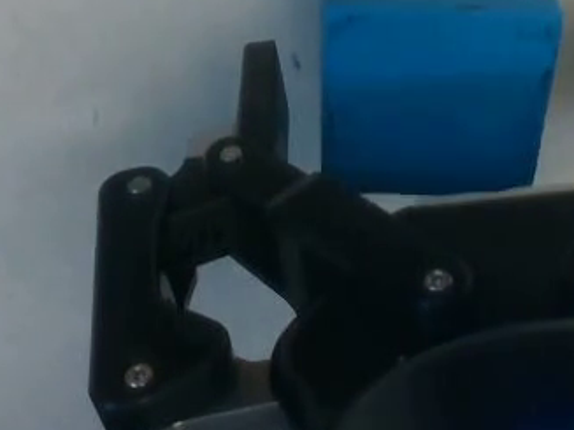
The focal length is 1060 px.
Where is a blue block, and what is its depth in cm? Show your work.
Pixel: (443, 13)
Edge pixels: (323, 56), (555, 56)
Span in pixels = 555 − 323 = 232 px
Physical span ≈ 4.9 cm
Depth = focal length × physical span ÷ span in pixels = 1060 × 4.9 ÷ 232 = 22.4 cm
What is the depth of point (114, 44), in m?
0.281
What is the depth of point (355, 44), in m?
0.225
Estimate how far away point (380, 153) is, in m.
0.241
